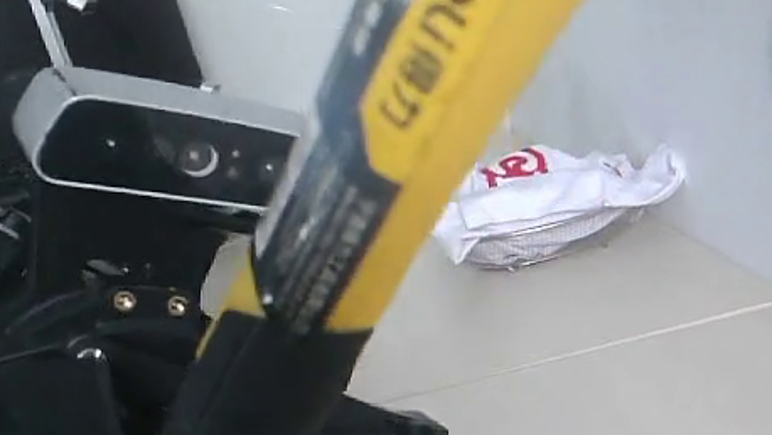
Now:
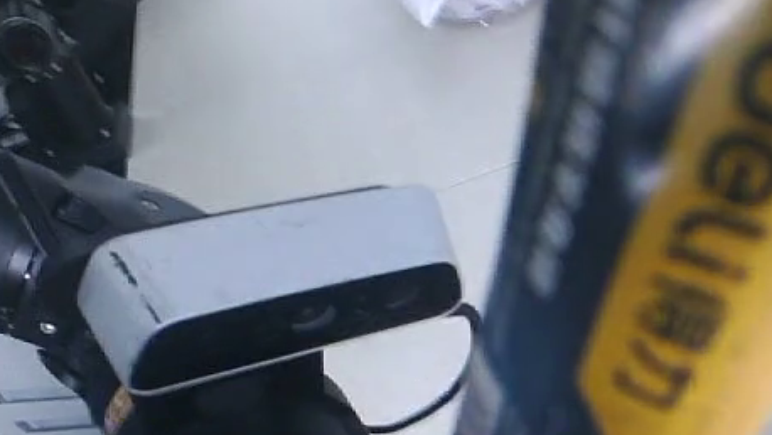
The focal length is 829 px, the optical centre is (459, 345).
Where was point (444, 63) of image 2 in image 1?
[467, 293]
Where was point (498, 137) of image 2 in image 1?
[503, 349]
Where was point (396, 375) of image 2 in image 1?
out of view
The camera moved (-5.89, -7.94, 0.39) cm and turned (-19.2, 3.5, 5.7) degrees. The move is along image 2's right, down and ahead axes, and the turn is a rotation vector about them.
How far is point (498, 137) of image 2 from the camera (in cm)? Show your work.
In image 1: (503, 349)
Lens distortion: small
With the camera's turn undone = (503, 349) rotated by (19.2, -3.5, -5.7) degrees = (439, 59)
Parallax in y = 59 - 137 = -78 px
Pixels from centre = 59 - 345 = -286 px
Depth = (focal length · move down - pixels from centre · move ahead) / parallax = (829 · (-7.94) - (-286) · 0.39) / (-78) = (-6582.26 - (-111.54)) / (-78) = -6470.72 / (-78) = 83.0 cm
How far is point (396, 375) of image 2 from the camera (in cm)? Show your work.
In image 1: out of view, so can't triangulate
Estimated depth ≈ 62.8 cm
